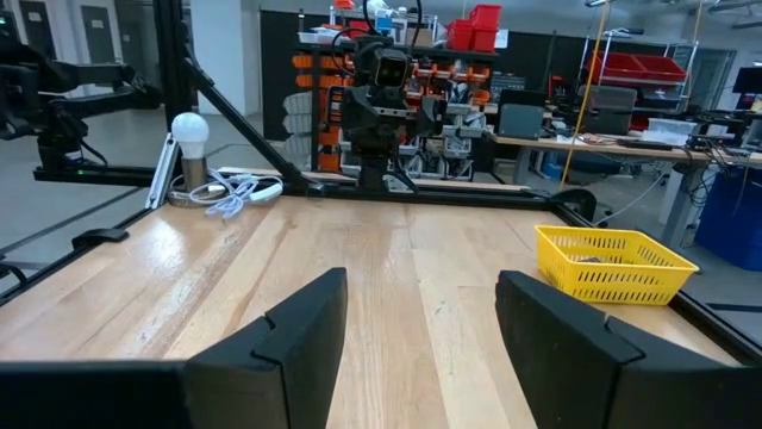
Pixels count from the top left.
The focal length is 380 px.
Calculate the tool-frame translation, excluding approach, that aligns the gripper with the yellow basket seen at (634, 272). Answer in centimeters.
Right: 26.9 cm, down: 15.1 cm

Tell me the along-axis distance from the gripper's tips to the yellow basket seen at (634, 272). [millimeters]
280 mm

